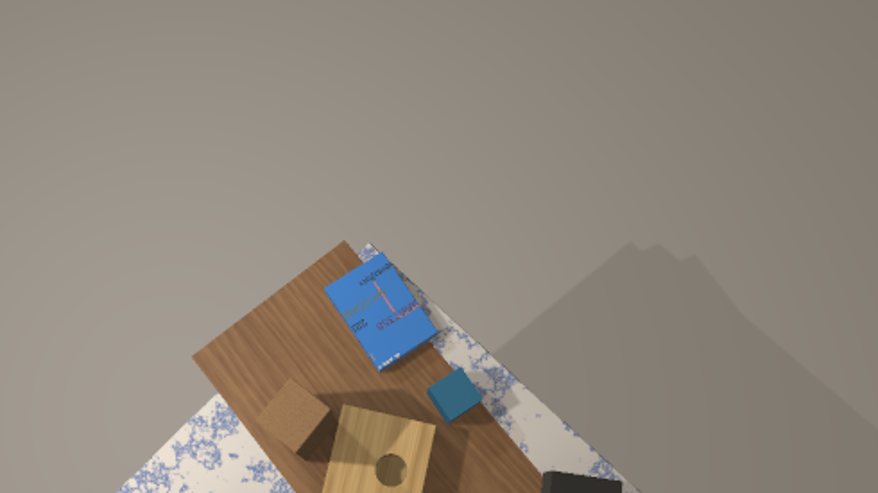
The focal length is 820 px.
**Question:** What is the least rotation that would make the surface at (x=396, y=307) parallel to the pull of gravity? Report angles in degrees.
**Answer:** 90

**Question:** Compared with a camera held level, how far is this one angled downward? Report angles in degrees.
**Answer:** 71

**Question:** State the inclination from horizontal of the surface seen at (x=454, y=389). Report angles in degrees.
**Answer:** 0

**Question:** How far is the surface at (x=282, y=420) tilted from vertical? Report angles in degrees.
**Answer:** 90

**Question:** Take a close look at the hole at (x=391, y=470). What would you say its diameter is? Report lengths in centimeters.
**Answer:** 3

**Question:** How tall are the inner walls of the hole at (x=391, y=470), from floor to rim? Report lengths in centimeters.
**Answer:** 3

